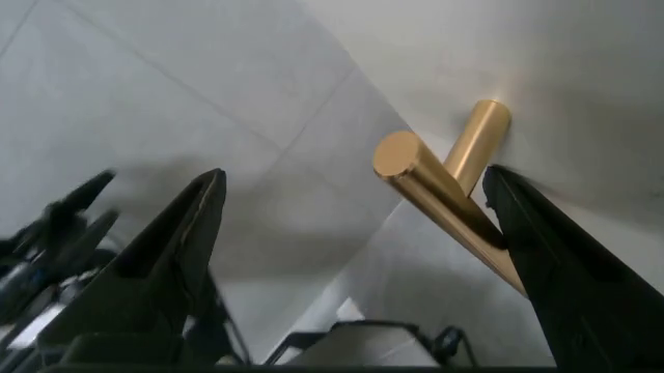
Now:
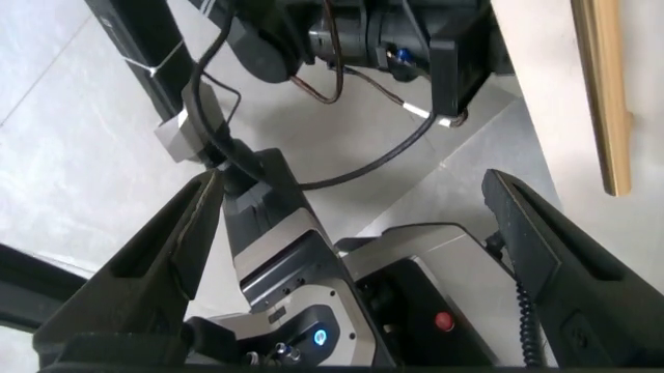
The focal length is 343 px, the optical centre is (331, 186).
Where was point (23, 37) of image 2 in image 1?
out of view
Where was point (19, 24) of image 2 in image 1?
out of view
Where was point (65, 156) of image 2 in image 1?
out of view
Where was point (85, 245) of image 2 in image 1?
out of view
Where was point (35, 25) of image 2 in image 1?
out of view
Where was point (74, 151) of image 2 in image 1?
out of view
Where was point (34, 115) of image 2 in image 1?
out of view
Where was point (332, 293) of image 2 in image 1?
out of view
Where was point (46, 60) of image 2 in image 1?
out of view
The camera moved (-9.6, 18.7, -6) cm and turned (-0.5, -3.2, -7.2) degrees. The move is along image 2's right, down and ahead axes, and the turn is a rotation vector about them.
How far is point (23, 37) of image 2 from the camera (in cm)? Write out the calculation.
Match in image 1: out of view, so can't triangulate
Depth by eye ≈ 56.6 cm
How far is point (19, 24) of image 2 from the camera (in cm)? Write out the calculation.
Match in image 1: out of view, so can't triangulate
Depth by eye ≈ 55.4 cm
